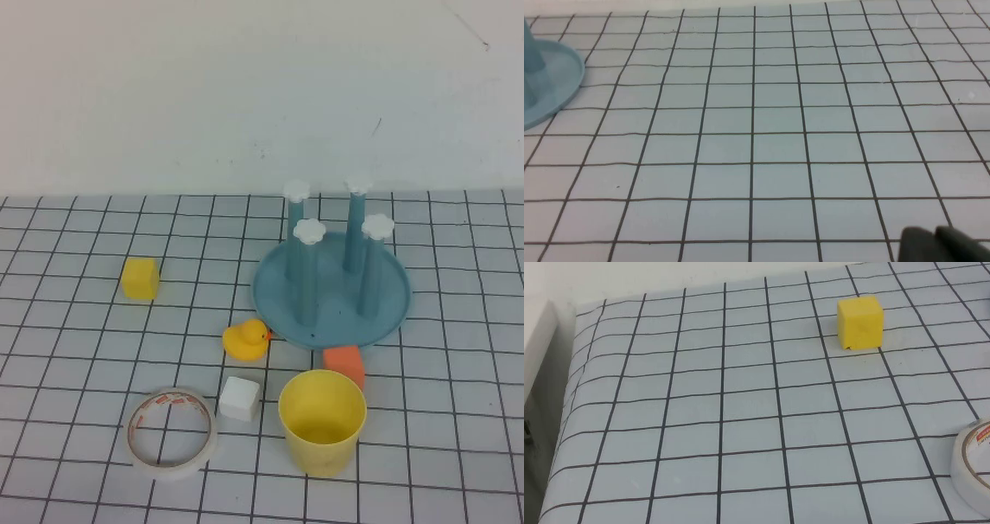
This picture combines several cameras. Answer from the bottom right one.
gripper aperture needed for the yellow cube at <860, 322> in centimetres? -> 4.1 centimetres.
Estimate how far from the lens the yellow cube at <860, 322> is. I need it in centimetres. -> 47.0 centimetres.
